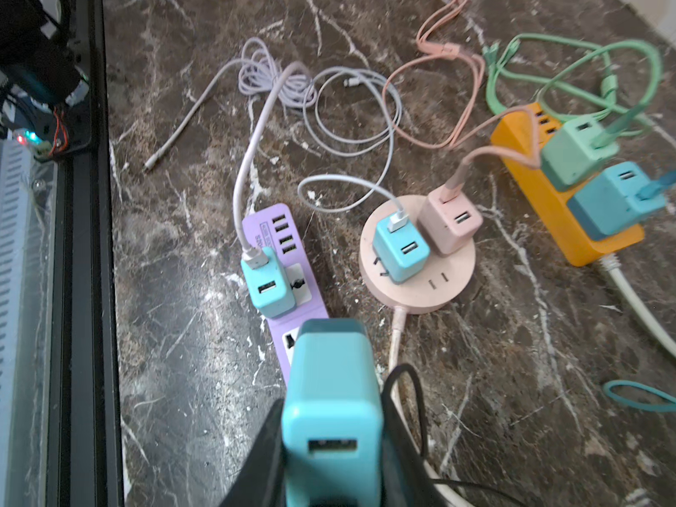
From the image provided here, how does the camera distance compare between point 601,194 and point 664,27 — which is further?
point 664,27

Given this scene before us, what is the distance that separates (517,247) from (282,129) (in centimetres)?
28.3

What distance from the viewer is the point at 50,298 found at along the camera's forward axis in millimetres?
278

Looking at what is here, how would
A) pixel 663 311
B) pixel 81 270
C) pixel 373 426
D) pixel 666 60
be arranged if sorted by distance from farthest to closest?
pixel 666 60, pixel 81 270, pixel 663 311, pixel 373 426

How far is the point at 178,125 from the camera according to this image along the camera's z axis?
1.149 ft

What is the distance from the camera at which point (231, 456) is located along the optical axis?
0.231 m

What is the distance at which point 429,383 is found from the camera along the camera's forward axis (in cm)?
24.2

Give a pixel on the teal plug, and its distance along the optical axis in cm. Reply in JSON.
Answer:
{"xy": [329, 377], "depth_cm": 8.0}

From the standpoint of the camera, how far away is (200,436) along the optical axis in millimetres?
236

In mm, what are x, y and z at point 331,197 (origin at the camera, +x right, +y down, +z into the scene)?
(-7, -57, 307)

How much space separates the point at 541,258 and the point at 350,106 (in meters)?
0.261

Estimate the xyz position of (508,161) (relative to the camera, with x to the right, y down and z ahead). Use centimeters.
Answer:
(18.1, -9.2, 30.4)

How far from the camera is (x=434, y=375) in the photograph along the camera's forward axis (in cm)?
24.4

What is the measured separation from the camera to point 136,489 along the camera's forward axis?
0.740ft

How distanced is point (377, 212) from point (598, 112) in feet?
0.975

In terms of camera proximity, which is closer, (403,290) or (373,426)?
(373,426)

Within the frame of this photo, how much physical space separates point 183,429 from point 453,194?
11.07 inches

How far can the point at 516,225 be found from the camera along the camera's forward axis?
0.943 feet
